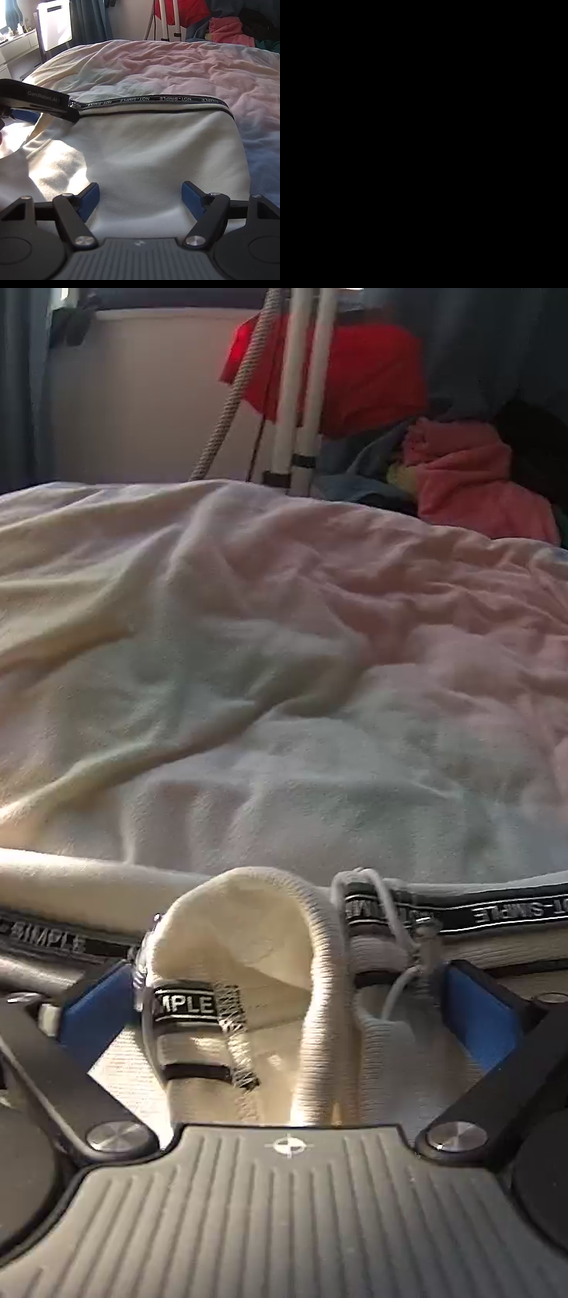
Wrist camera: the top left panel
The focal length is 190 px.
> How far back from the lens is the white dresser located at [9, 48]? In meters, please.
0.984
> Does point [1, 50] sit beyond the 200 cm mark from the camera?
No
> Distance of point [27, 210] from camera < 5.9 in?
Yes
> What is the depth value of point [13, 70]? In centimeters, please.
123.3
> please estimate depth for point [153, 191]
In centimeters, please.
14.3
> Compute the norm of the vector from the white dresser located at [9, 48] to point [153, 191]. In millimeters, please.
1422
